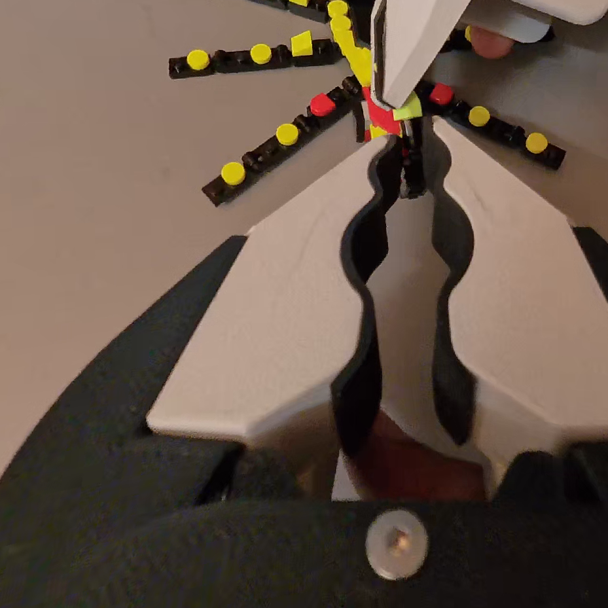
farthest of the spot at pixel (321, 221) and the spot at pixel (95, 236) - The spot at pixel (95, 236)
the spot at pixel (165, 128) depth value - 8 inches
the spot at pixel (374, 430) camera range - 7 inches
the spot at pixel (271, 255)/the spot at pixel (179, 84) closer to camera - The spot at pixel (271, 255)
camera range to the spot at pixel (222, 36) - 8 inches
